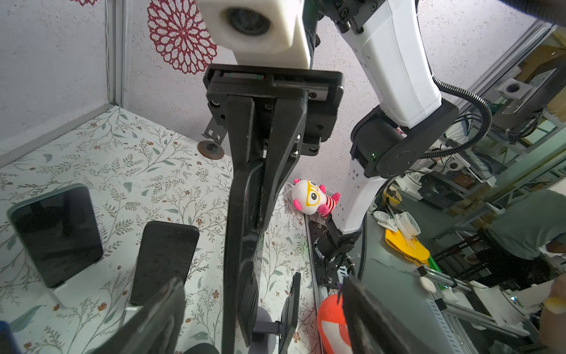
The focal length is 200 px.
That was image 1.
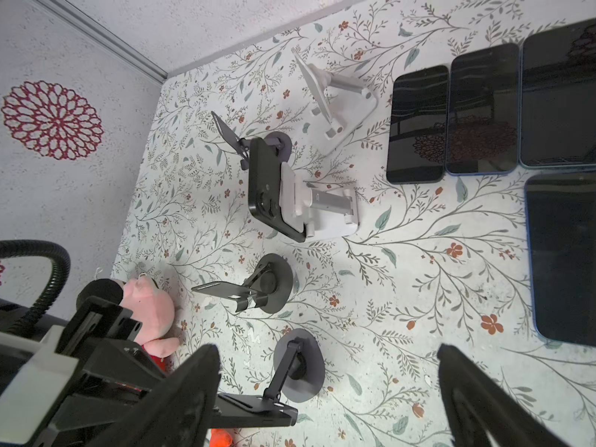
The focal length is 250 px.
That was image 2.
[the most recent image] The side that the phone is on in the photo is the right.
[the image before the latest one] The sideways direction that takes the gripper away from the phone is right.
